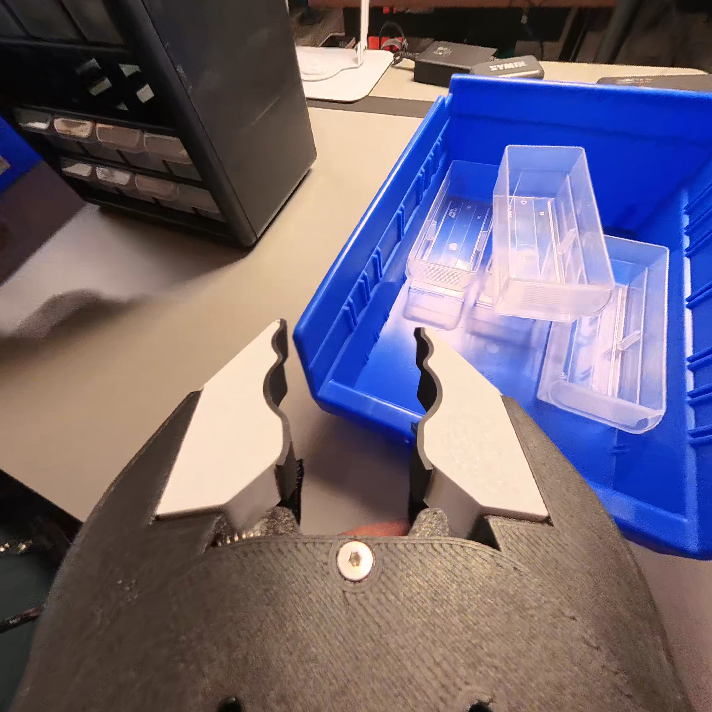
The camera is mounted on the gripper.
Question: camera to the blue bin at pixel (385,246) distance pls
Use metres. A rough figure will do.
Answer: Approximately 0.22 metres

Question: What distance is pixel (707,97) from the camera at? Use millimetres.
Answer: Approximately 207 millimetres

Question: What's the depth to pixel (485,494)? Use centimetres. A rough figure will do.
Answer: Approximately 7 centimetres

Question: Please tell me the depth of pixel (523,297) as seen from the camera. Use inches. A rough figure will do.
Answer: Approximately 7 inches

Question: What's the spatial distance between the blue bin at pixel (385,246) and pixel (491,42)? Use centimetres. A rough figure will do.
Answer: Approximately 170 centimetres

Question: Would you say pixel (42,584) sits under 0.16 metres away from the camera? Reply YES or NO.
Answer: NO

